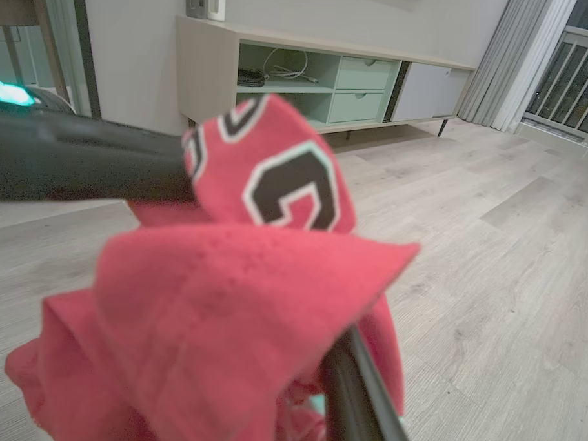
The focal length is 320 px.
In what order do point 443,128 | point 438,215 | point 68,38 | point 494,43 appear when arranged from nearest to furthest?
point 68,38 < point 438,215 < point 443,128 < point 494,43

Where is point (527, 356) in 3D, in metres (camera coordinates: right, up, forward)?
(0.611, -0.356, 0.825)

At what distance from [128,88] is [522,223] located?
1.849 meters

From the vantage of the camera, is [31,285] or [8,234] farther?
[8,234]

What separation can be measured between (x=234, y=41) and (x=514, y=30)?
320.0 cm

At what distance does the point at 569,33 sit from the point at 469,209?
3044mm

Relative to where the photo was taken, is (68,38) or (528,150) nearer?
(68,38)

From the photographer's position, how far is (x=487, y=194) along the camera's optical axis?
1.759 meters

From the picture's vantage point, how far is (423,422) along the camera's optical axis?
0.627 metres

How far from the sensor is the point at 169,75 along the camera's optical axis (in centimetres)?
135.5

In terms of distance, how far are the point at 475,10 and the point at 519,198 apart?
1.876 meters

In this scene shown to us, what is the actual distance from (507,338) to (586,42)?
374.3 cm

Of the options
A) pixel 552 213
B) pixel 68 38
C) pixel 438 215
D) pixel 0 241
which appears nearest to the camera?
pixel 0 241

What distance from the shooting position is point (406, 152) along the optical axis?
2.087 meters

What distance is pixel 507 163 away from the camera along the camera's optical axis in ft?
7.780

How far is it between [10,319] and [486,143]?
3182 millimetres

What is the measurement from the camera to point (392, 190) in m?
1.544

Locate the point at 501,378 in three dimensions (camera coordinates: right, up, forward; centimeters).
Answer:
(49.6, -37.7, 75.3)

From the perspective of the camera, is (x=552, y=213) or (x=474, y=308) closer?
(x=474, y=308)

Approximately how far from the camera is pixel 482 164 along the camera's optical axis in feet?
7.267

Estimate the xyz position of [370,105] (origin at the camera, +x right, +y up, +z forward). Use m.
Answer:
(0.412, 0.620, 1.745)

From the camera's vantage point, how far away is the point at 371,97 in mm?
1713

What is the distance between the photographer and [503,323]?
912 mm
